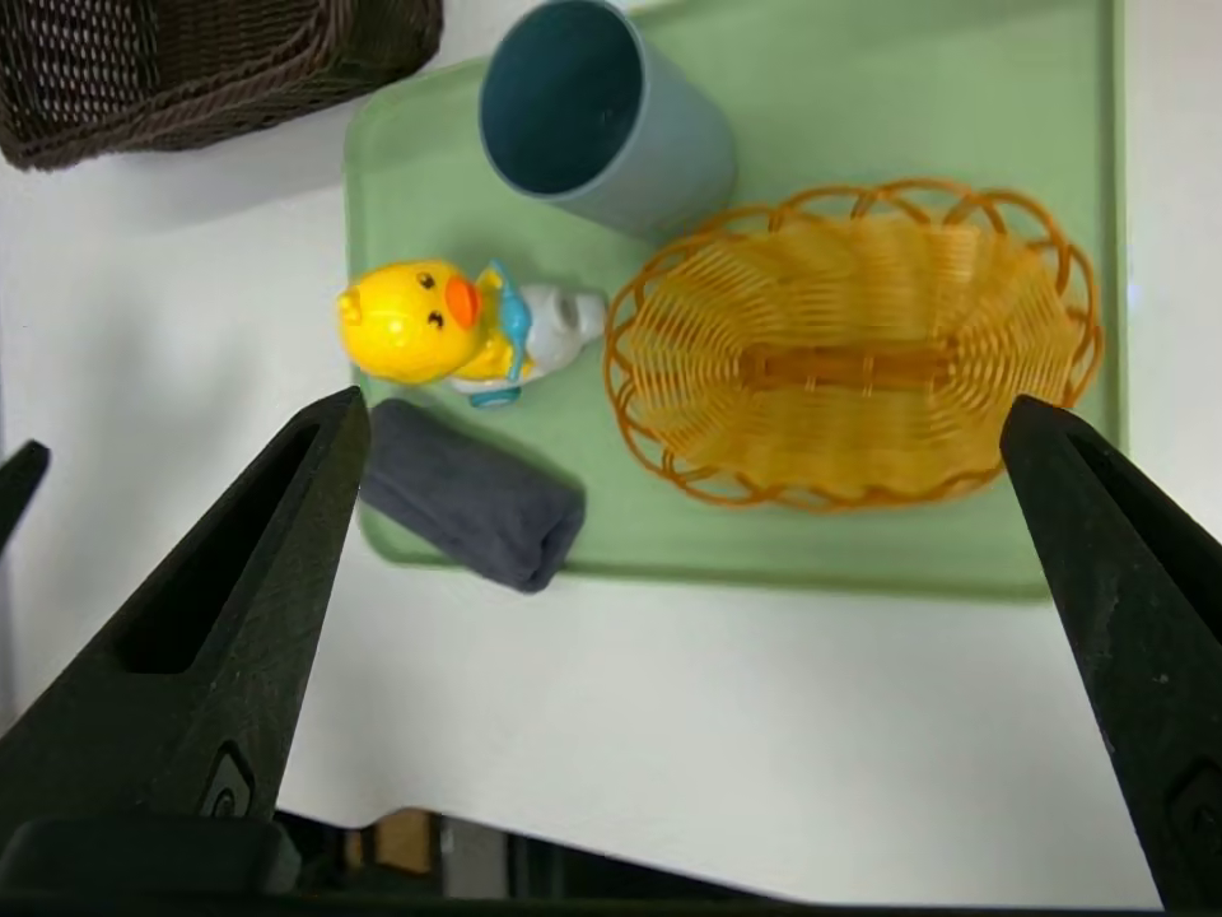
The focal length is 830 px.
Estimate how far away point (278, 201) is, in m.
0.523
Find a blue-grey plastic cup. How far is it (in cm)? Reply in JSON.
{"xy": [635, 163], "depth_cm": 29.2}
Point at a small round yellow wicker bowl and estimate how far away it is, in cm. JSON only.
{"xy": [834, 333], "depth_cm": 33.7}
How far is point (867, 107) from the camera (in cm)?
34.3
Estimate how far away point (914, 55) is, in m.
0.333
